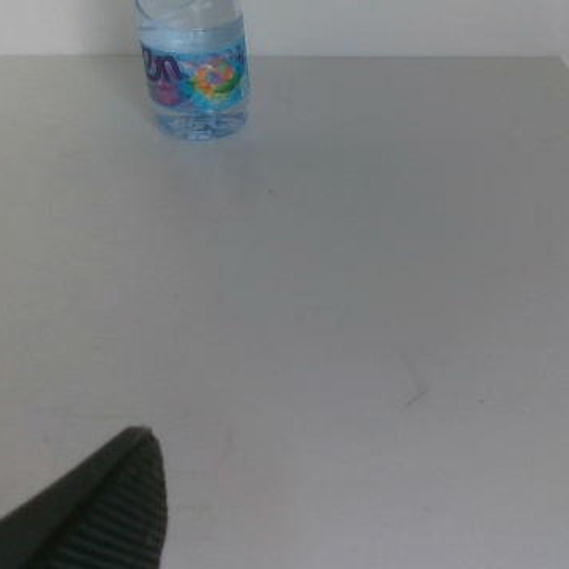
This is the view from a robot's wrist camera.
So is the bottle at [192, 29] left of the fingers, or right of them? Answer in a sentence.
With respect to the fingers, the bottle at [192, 29] is located on the left.
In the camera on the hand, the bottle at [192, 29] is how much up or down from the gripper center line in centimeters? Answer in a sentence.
In the eye-in-hand camera, the up/down gap between the gripper's aim and the bottle at [192, 29] is 6.9 cm up.
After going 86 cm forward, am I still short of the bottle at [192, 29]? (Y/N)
N
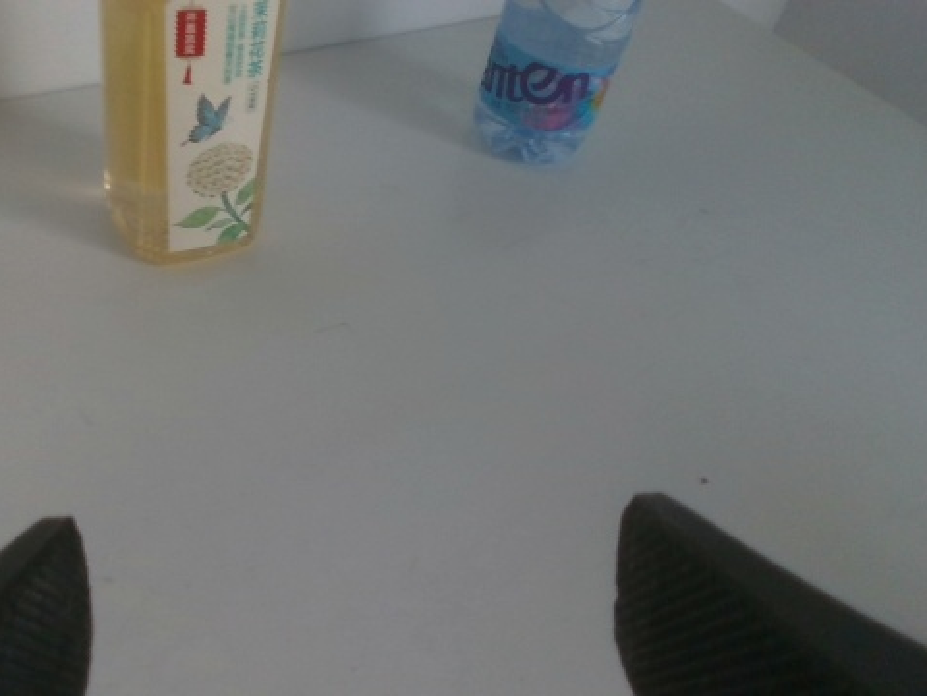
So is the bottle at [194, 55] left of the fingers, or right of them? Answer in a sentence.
With respect to the fingers, the bottle at [194, 55] is located on the left.
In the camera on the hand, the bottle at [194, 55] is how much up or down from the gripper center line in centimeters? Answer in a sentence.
In the eye-in-hand camera, the up/down gap between the gripper's aim and the bottle at [194, 55] is 5.3 cm up.
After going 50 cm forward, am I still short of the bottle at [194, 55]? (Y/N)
N
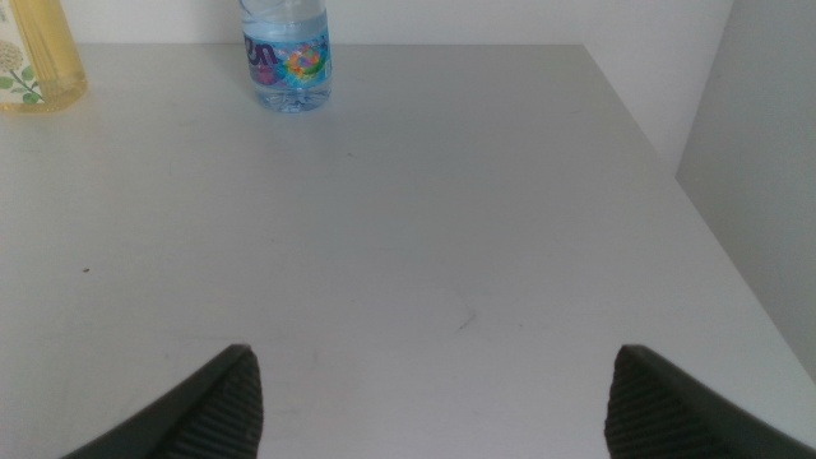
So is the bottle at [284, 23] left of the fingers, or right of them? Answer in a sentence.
With respect to the fingers, the bottle at [284, 23] is located on the left.
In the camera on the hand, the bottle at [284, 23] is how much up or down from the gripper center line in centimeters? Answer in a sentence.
In the eye-in-hand camera, the up/down gap between the gripper's aim and the bottle at [284, 23] is 6.9 cm up.
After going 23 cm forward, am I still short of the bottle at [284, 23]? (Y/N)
Y
